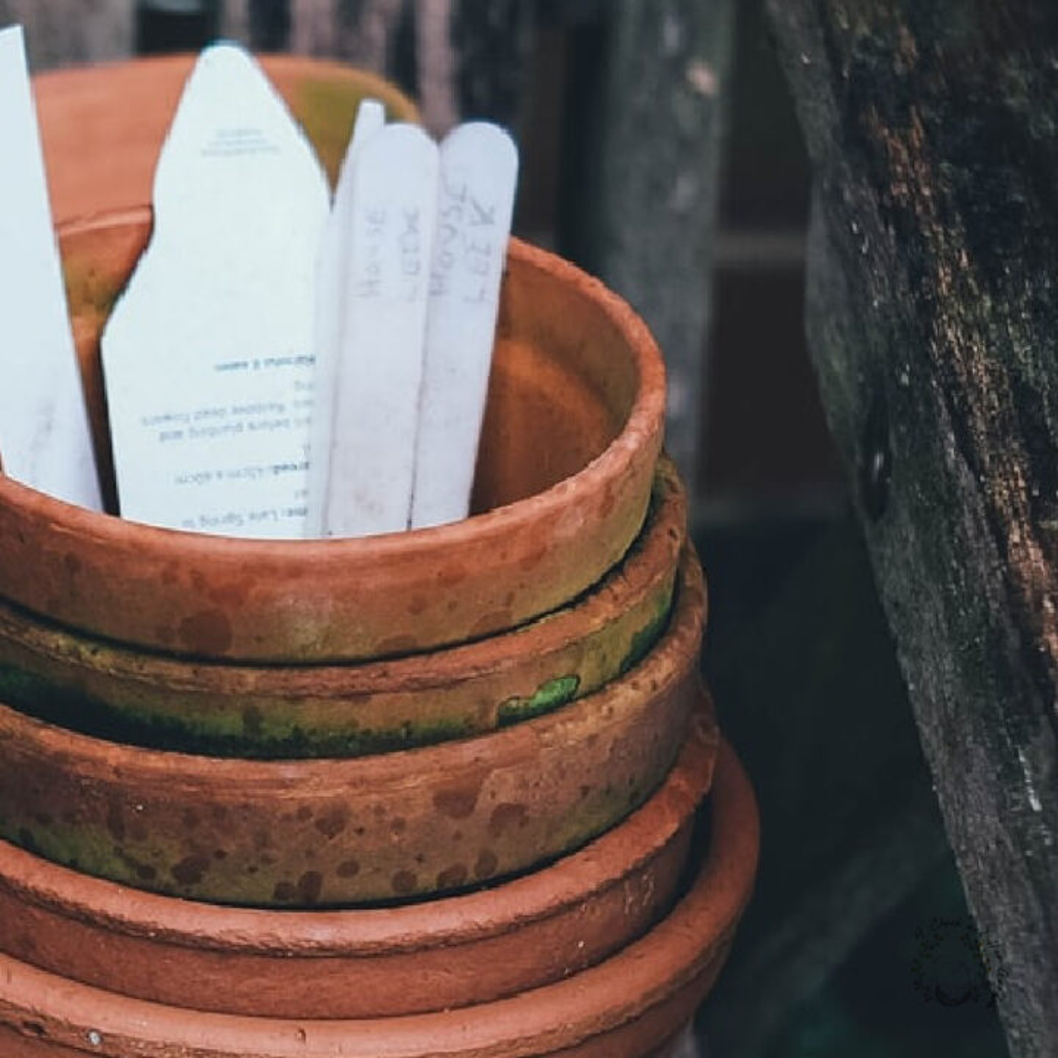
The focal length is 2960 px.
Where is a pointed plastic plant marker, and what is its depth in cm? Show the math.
Pixel: (222, 318)
Endpoints: (204, 529), (240, 49)
Size in the image = √((240 - 204)² + (529 - 49)²) = 481 px
Actual size ≈ 10.0 cm
Depth = focal length × actual size / size in the image = 2960 × 10.0 / 481 = 61.5 cm
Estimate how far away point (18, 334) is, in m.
0.591
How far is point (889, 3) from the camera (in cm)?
59.2
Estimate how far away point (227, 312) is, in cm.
61.5
